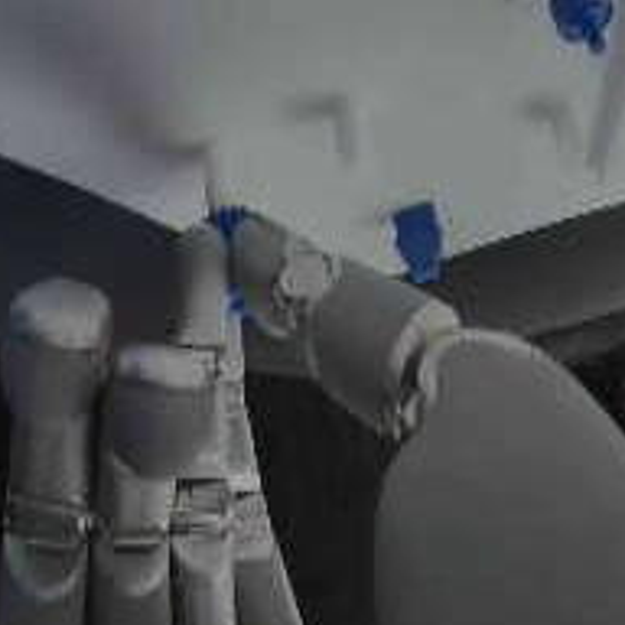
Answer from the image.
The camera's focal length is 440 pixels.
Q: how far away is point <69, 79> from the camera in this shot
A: 9.8 centimeters.
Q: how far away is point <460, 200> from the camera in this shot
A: 19.7 centimeters.
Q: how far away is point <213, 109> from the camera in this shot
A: 12.2 centimeters.
